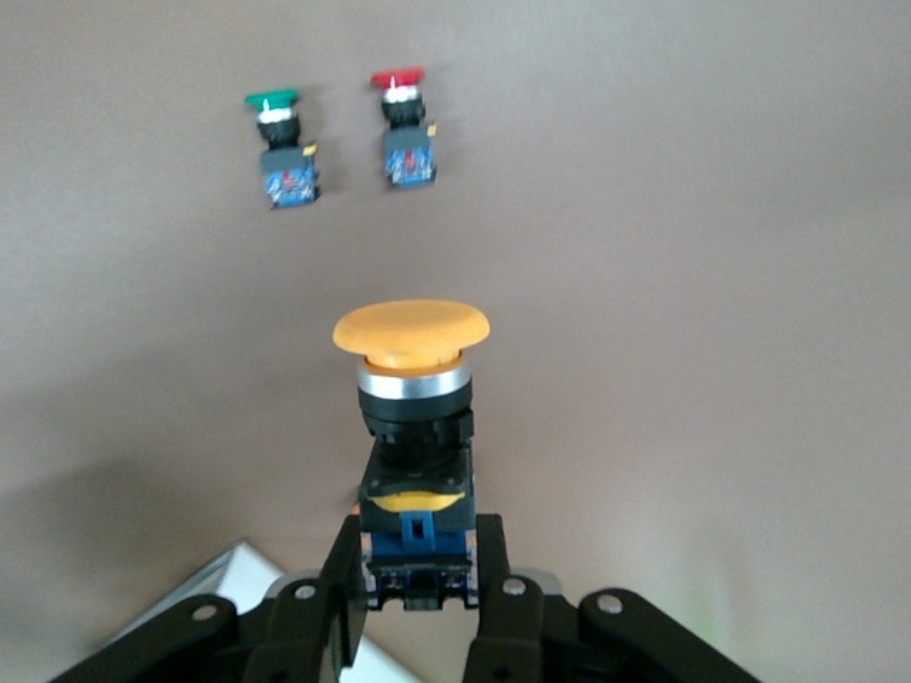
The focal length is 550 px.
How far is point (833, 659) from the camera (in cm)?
65.2
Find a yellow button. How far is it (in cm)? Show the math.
Location: (419, 333)
Edge pixels: (333, 335), (487, 335)
Span in the image = 487 - 333 = 154 px
True span ≈ 3.8 cm
Depth = focal length * true span / span in the image = 550 * 3.8 / 154 = 13.6 cm
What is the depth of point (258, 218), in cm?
43.3
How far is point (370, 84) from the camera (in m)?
0.397
